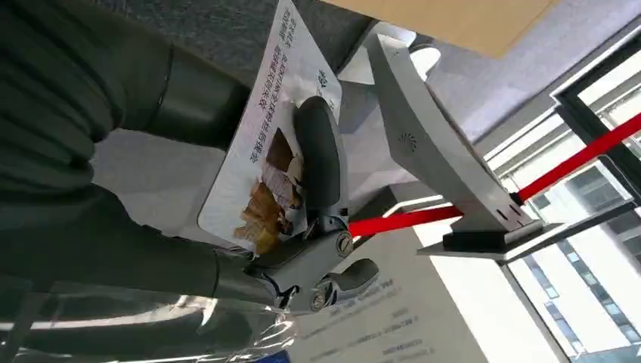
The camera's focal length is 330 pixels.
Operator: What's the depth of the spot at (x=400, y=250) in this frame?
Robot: 340.2 centimeters
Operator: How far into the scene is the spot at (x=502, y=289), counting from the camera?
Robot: 349.3 centimeters
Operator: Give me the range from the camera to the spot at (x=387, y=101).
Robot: 140.2 centimeters
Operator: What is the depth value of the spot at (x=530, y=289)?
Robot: 373.1 centimeters
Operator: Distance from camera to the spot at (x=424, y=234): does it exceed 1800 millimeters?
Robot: yes
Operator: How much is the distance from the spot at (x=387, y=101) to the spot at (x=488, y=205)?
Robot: 58.9 centimeters
